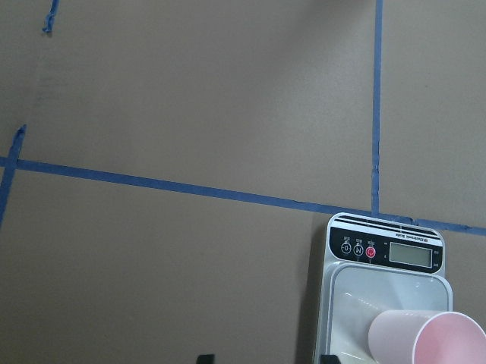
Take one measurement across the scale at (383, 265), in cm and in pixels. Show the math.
Real size ≈ 14.7 cm
Opposite edges: (321, 287), (451, 300)
Apparent size = √((451 - 321)² + (300 - 287)²) = 131 px
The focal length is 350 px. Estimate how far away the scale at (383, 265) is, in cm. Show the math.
Distance from the camera = focal length · real size / apparent size = 350 · 14.7 / 131 = 39.3 cm
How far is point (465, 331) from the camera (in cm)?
30.1
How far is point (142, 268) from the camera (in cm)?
36.0
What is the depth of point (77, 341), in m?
0.336
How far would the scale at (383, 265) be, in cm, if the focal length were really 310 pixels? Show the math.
Distance from the camera = focal length · real size / apparent size = 310 · 14.7 / 131 = 34.8 cm
